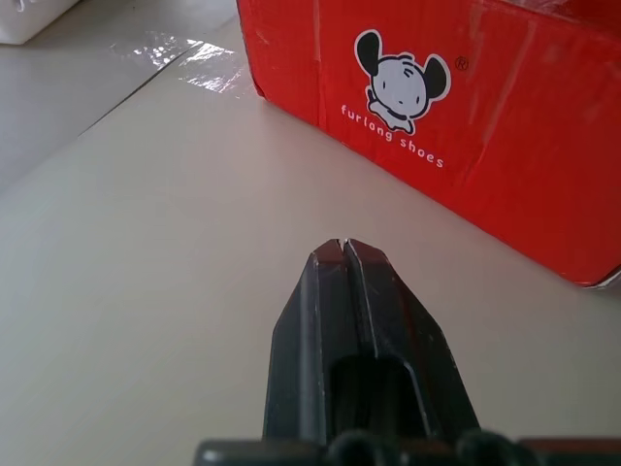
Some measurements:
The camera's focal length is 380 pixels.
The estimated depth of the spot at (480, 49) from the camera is 4.5 in.
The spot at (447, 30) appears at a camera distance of 4.6 in.
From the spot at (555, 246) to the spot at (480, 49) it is 3.0 in.
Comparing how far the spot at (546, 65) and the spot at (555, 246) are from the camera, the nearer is the spot at (546, 65).
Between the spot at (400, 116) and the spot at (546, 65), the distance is 2.2 in.
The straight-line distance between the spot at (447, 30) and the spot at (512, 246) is 3.4 in.
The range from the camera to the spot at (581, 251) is 5.2 in.
